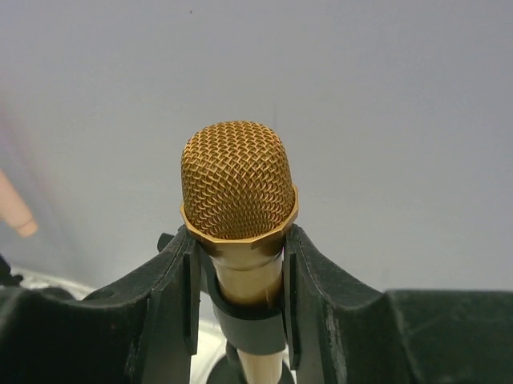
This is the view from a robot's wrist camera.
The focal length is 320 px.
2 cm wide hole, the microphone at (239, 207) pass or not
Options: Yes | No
No

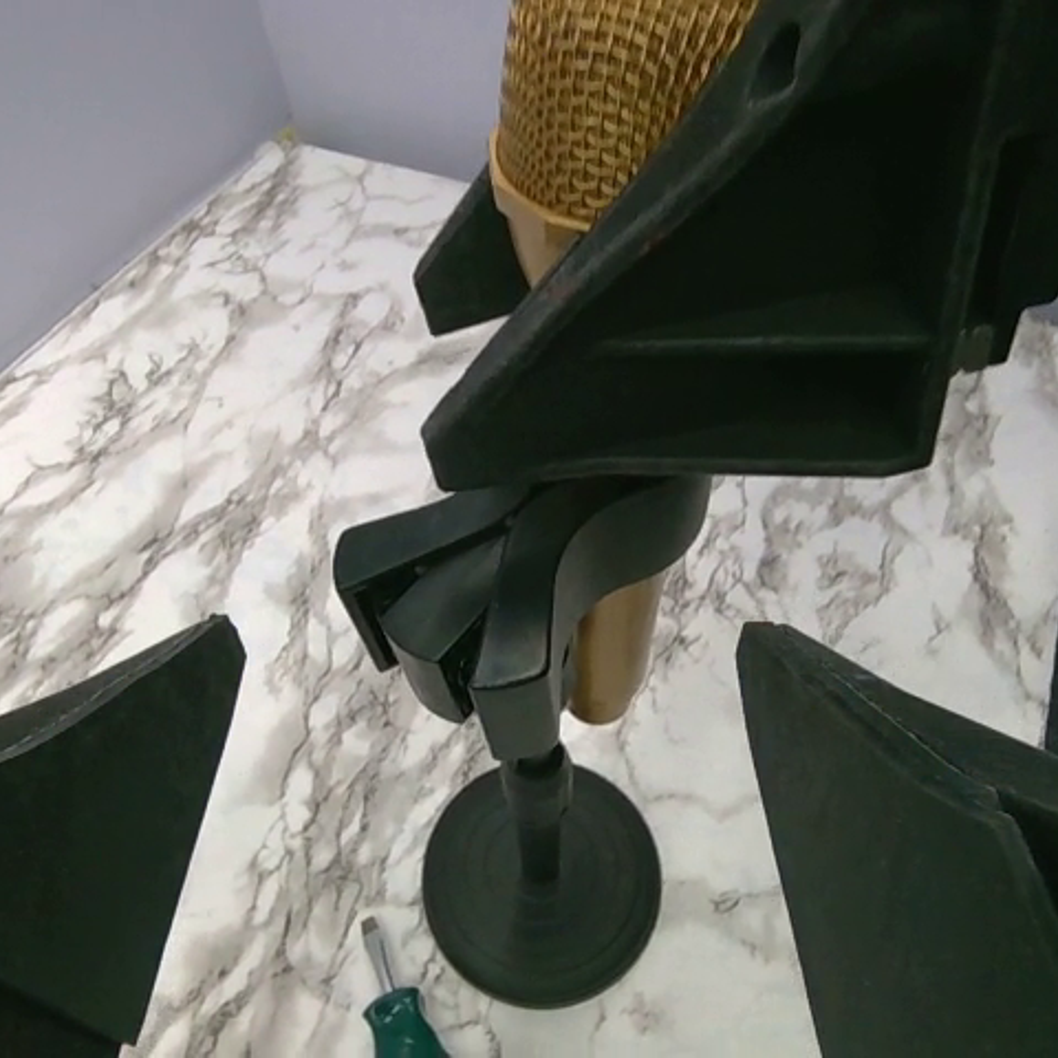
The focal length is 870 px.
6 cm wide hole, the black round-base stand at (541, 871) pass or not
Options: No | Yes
No

